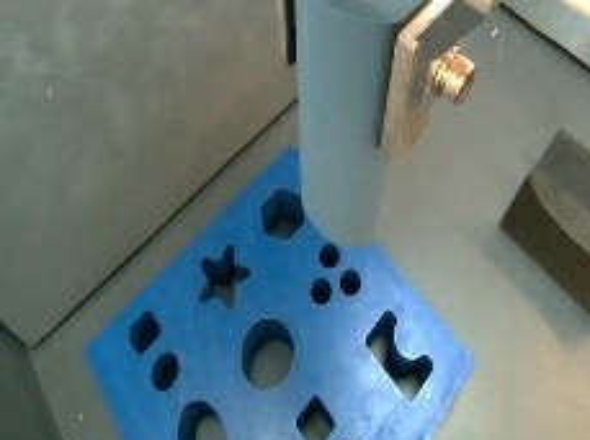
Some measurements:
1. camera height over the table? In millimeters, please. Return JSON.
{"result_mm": 391}
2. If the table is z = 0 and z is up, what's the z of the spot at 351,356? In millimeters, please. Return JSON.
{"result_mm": 50}
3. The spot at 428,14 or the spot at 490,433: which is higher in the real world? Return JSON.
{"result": "spot at 428,14"}
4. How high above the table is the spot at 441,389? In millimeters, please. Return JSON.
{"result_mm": 50}
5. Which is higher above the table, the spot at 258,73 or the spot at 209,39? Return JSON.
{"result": "spot at 209,39"}
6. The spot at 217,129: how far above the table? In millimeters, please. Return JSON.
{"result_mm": 29}
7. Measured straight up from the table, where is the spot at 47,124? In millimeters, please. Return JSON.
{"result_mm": 97}
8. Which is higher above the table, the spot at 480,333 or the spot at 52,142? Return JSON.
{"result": "spot at 52,142"}
